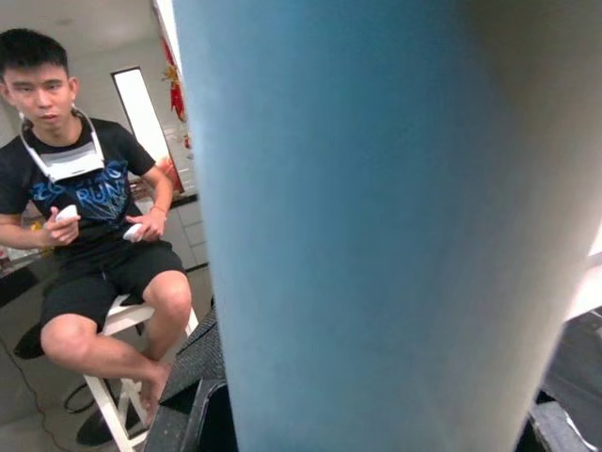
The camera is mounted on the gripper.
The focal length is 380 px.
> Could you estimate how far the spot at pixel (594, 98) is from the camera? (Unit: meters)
0.043
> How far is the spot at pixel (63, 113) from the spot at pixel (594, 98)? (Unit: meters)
1.252
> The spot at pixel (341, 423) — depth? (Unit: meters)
0.059
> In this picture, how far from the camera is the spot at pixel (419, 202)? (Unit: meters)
0.045
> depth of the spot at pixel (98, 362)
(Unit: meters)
0.982
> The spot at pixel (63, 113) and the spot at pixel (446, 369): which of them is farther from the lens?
spot at pixel (63, 113)
